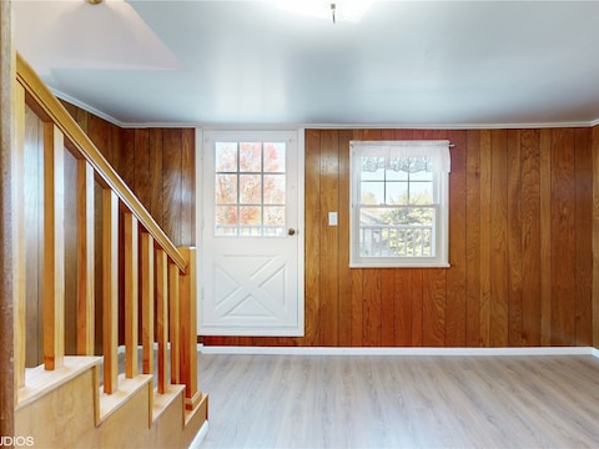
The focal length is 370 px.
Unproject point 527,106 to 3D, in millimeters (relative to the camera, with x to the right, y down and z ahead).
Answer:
(1840, -951, 2830)

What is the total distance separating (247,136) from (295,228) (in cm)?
100

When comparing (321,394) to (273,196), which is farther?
(273,196)

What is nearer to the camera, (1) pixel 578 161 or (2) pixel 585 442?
(2) pixel 585 442

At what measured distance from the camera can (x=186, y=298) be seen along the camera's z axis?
7.10 ft

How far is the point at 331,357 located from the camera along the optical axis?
343cm

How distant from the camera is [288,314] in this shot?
3573 mm

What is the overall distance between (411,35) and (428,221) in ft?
6.66

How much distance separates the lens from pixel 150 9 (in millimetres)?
1706

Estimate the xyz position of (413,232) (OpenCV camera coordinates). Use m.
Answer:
(1.11, 0.08, 3.50)

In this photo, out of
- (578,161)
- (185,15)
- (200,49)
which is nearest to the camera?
(185,15)

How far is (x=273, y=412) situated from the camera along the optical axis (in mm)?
2429

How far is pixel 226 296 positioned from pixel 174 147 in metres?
1.52

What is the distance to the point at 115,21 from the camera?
76.1 inches

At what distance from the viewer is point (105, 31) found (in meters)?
2.03

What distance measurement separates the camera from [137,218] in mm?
1612

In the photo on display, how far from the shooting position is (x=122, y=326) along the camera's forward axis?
12.4ft

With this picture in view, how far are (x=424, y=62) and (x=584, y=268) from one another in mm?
2667

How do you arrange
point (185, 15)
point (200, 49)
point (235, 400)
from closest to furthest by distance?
point (185, 15)
point (200, 49)
point (235, 400)

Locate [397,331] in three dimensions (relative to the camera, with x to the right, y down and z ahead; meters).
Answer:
(0.94, 1.01, 3.45)

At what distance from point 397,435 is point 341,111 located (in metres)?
2.39

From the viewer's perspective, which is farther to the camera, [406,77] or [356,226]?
[356,226]

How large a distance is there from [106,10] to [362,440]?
2.57 m
